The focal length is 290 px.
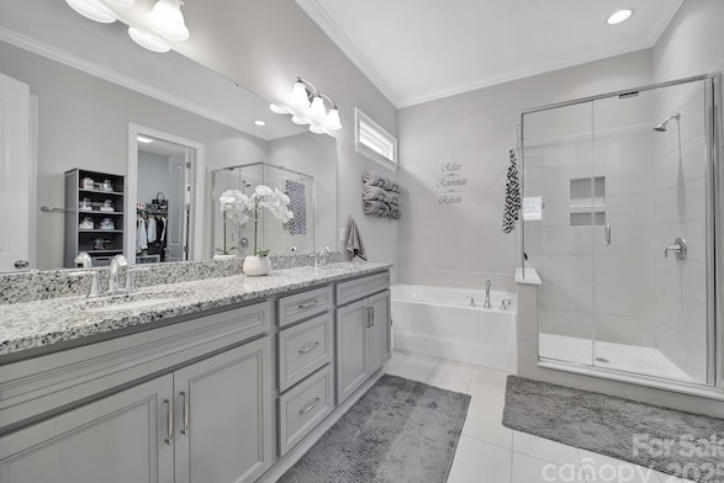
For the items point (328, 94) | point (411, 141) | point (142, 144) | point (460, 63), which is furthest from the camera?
point (411, 141)

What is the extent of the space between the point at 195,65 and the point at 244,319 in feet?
4.32

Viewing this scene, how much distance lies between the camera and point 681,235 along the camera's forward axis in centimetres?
210

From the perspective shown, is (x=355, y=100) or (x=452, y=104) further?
(x=452, y=104)

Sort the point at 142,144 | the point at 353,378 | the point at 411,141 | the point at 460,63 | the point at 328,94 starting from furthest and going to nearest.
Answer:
the point at 411,141 → the point at 460,63 → the point at 328,94 → the point at 353,378 → the point at 142,144

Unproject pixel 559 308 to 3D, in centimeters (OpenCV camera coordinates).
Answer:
(195, 66, 284)

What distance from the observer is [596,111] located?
263 cm

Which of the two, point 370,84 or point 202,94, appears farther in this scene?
point 370,84

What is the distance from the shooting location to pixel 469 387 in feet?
6.82

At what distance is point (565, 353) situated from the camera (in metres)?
2.39

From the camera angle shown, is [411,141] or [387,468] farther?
[411,141]

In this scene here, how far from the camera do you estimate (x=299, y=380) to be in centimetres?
138

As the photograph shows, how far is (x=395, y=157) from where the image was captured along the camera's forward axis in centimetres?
362

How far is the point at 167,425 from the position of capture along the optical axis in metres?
0.88

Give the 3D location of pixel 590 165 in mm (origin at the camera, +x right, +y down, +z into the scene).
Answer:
(2158, -715, 2727)

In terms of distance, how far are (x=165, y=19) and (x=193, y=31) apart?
0.20 metres

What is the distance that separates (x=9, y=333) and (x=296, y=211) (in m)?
1.62

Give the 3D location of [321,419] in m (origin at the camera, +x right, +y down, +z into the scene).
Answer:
(-0.22, 0.95, 1.54)

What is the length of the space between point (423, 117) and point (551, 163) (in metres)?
1.51

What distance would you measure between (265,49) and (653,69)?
3298 mm

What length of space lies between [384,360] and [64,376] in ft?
6.08

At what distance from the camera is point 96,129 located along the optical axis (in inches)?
44.7

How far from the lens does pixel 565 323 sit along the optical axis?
2.79 metres
